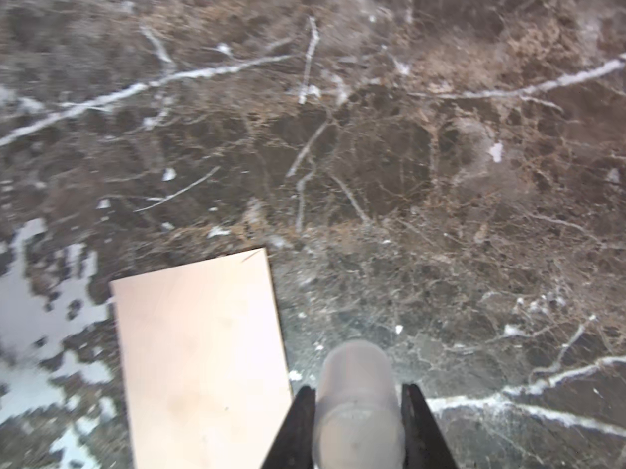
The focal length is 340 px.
Current distance from fingertips to the translucent cap at <356, 407>? 0.013 metres
